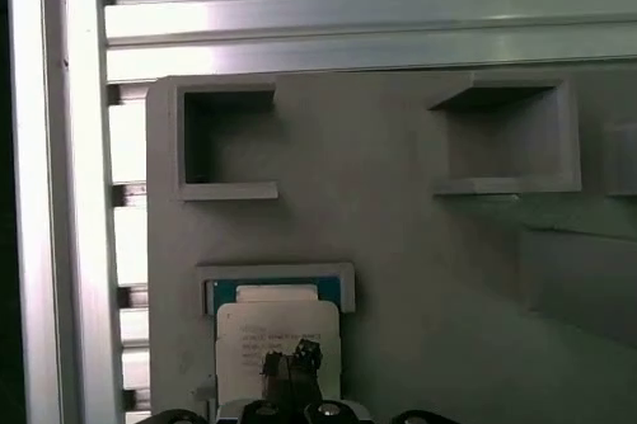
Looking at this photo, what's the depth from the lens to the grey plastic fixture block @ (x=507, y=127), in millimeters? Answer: Roughly 185 mm from the viewpoint.
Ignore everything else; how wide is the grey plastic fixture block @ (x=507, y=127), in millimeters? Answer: About 48 mm across.
